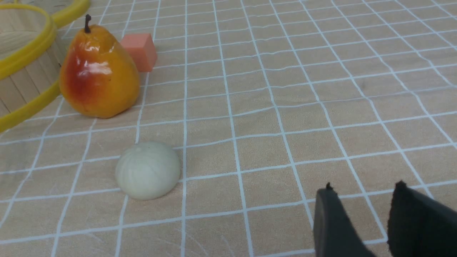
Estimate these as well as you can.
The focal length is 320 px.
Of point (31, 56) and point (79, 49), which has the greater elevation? point (79, 49)
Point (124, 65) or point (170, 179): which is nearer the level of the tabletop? point (170, 179)
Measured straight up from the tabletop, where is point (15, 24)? 1.6 inches
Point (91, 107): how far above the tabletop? 0.9 inches
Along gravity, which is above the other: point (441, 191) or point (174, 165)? point (174, 165)
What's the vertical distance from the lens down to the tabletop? 8.5 inches
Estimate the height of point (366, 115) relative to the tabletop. 0.0 inches
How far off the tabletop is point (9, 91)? 1.4 inches
